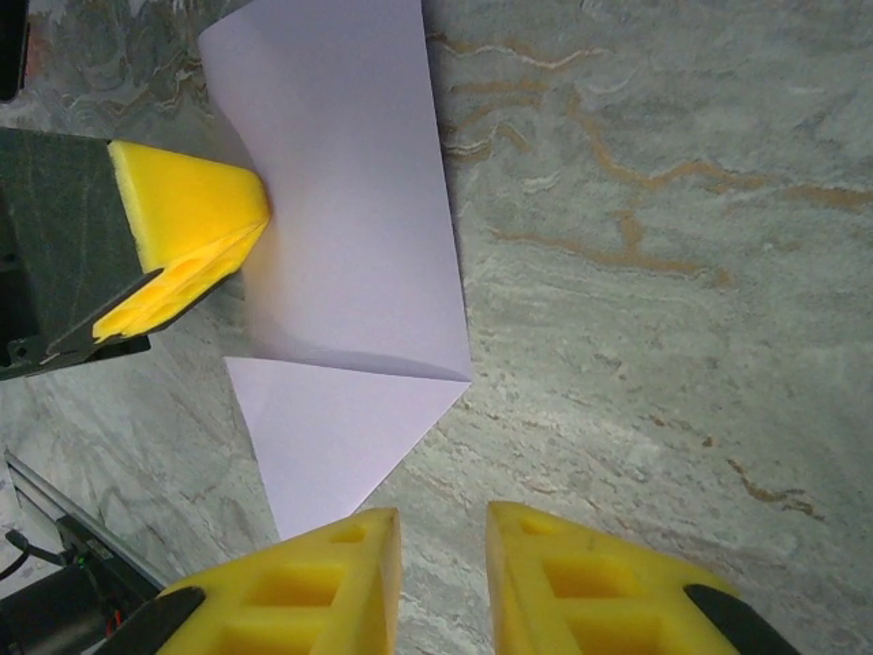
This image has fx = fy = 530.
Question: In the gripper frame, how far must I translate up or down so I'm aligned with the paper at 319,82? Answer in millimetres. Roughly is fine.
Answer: 71 mm up

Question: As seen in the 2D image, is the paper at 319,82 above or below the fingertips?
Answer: above

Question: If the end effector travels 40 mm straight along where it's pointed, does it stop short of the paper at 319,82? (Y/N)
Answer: Y

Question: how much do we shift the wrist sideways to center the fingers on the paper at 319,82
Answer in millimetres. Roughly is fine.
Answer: 32 mm to the left

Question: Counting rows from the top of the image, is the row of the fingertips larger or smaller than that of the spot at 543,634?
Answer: smaller

